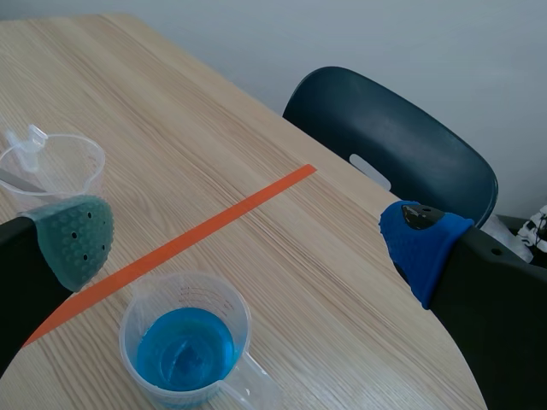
### Would you say pixel (298, 40) or the dark chair at (389, 142) is farther from the camera?
(1) the dark chair at (389, 142) (2) pixel (298, 40)
2

### So how far away from us is pixel (250, 149) in this picture?
(1) 100.1 cm (2) 54.3 cm
2

### Say the depth of pixel (508, 37).
(1) 68.7 cm (2) 104.0 cm
2

### Taking depth into account, what's the distance between the dark chair at (389, 142) and the wooden table at (214, 128)?
(1) 32.1 cm (2) 66.2 cm (3) 15.5 cm (4) 136.8 cm
1

### Do you think pixel (430, 317) or pixel (208, 93) is closer to the camera?
(1) pixel (430, 317) (2) pixel (208, 93)
1

### what depth is the wooden table at (214, 128) at
(1) 93.4 cm (2) 56.1 cm (3) 155.3 cm (4) 258.4 cm
2

### Please verify whether the lens is less than 60 cm from pixel (285, 81).
(1) No (2) Yes
1

